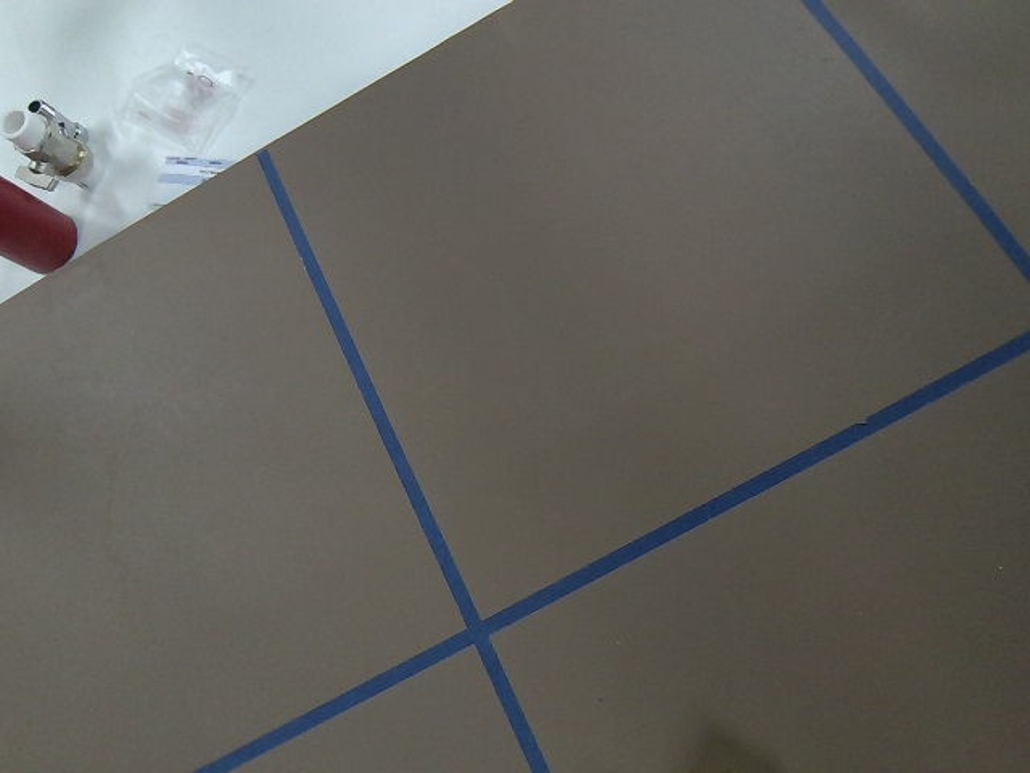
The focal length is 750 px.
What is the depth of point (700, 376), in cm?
47.6
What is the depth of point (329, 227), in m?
0.56
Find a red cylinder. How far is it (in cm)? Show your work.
Position in the image: (37, 234)
Edge pixels: (11, 258), (43, 204)
Size in pixels = sqrt((43 - 11)^2 + (258 - 204)^2) = 63 px
True size ≈ 5.7 cm
Distance from the camera = focal length * true size / size in pixels = 750 * 5.7 / 63 = 67.9 cm
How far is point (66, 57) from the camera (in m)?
0.78
